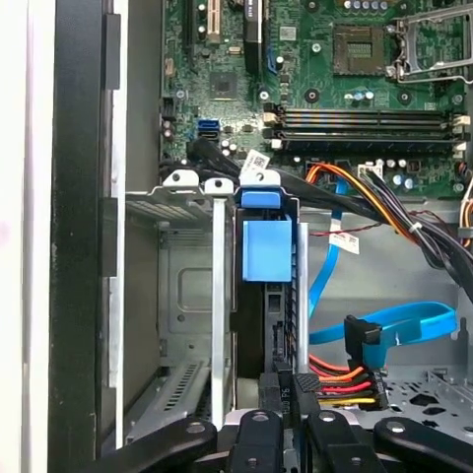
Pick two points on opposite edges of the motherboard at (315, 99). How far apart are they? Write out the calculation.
True span ≈ 24.1 cm
Opposite edges: (162, 99), (464, 99)
Span in the image = 464 - 162 = 302 px
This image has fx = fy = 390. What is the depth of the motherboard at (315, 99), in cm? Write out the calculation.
Distance from the camera = focal length · true span / span in the image = 390 · 24.1 / 302 = 31.1 cm
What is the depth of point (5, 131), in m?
0.33
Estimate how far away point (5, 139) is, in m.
0.33
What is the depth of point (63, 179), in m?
0.15
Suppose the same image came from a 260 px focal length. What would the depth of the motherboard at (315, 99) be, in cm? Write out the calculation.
Distance from the camera = focal length · true span / span in the image = 260 · 24.1 / 302 = 20.7 cm
